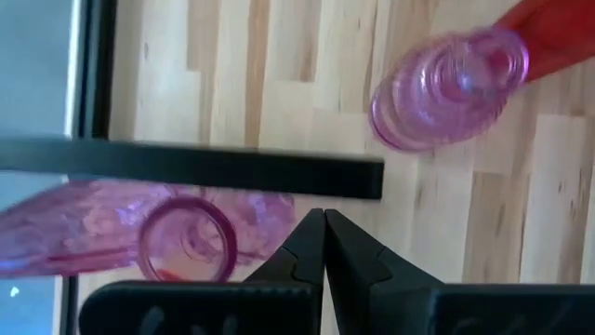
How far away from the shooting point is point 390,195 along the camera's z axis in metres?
0.249

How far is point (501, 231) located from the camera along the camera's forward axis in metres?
0.240

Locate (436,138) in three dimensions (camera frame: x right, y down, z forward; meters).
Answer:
(0.075, -0.017, 0.165)

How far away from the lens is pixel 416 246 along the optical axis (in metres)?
0.247

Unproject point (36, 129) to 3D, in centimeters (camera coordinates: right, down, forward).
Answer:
(-24.3, -3.7, 27.6)

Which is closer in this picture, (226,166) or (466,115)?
(226,166)

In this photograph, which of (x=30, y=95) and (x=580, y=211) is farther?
(x=30, y=95)

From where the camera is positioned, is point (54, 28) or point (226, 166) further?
point (54, 28)

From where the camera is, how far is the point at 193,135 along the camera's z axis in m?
0.264

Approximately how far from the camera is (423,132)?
0.165 m

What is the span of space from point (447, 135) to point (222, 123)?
0.587 ft

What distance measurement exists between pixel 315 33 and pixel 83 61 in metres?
0.204

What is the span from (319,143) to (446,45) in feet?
0.425

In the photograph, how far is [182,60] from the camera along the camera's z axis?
0.263m

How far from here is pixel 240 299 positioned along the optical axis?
34 millimetres

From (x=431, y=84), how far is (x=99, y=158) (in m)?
0.138

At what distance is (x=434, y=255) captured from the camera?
0.807 ft
